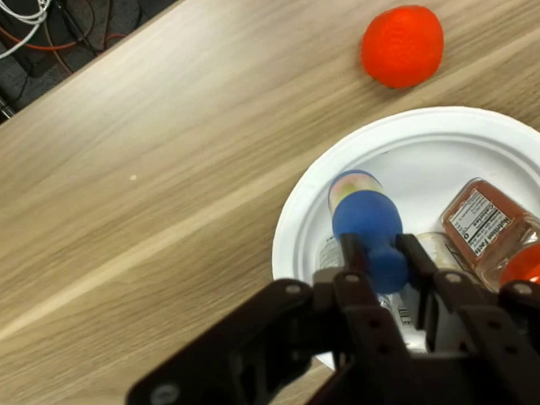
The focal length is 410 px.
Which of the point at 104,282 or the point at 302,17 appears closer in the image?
the point at 302,17

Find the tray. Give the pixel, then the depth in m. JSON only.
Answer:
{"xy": [448, 154], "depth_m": 0.264}

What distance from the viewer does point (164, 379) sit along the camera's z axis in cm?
8.8

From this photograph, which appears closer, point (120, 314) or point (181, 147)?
point (181, 147)

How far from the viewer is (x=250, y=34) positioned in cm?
25.9

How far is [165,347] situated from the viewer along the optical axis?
35.0 cm

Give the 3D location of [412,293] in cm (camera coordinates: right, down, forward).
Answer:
(5.1, 3.3, 14.3)

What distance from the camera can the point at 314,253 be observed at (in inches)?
11.68

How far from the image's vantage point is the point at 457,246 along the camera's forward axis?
0.25 metres

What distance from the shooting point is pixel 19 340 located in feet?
1.19

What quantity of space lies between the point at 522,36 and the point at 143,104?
0.799 feet

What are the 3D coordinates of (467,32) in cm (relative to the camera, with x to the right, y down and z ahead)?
(12.0, -10.4, 24.3)

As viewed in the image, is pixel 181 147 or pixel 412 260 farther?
pixel 181 147

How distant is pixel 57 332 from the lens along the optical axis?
0.35 meters

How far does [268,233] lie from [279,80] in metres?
0.11

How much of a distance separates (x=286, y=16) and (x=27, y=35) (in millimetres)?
1381

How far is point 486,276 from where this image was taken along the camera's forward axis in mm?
210

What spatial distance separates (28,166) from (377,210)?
0.829ft
